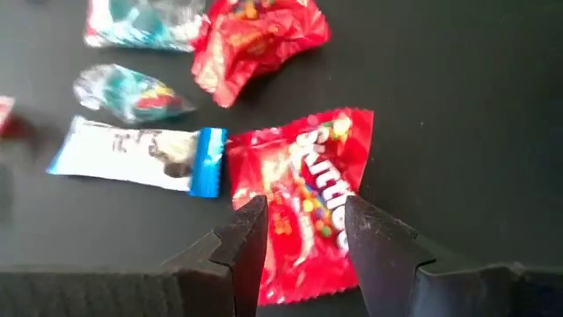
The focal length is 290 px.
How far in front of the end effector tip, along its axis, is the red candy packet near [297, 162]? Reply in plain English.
Along where the gripper points, the separation between its tips and the red candy packet near [297, 162] is 0.024 m.
